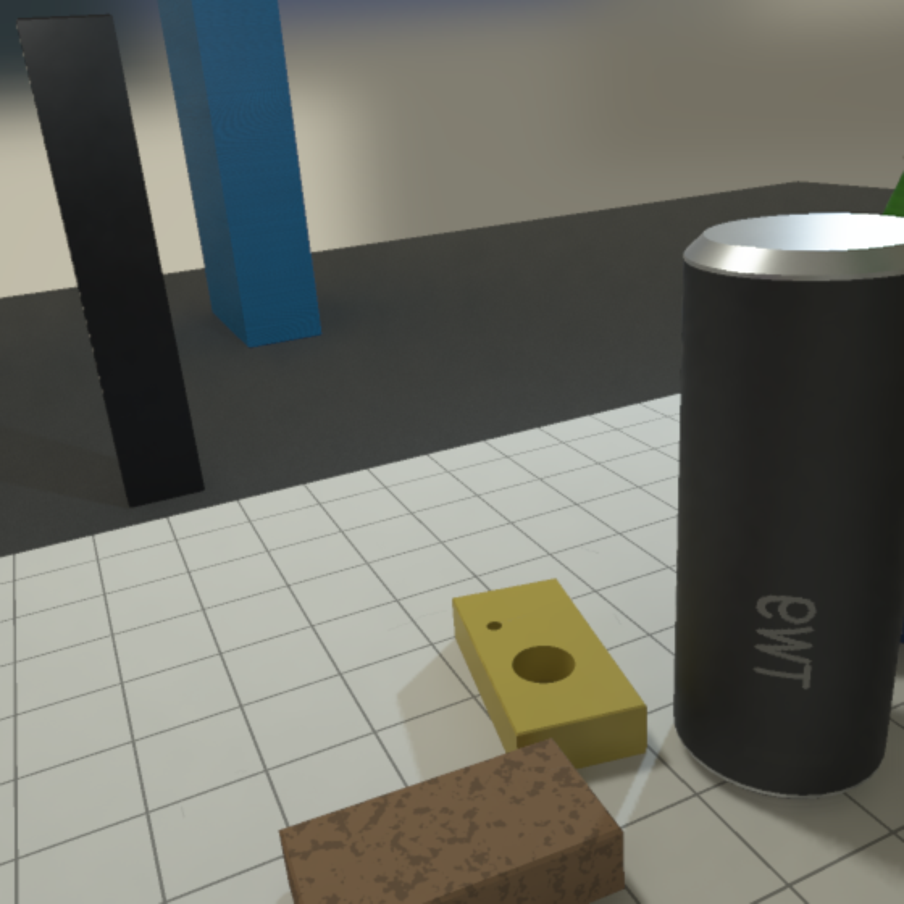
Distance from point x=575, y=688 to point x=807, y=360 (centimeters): 11
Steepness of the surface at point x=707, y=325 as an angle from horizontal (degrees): 90
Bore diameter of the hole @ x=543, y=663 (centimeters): 2
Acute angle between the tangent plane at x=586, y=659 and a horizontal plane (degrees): 0
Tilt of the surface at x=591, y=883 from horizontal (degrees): 90
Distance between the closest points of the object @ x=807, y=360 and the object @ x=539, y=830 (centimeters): 4
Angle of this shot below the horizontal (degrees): 22
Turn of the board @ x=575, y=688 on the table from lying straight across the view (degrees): 76
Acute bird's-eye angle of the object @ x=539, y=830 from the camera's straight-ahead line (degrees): 70
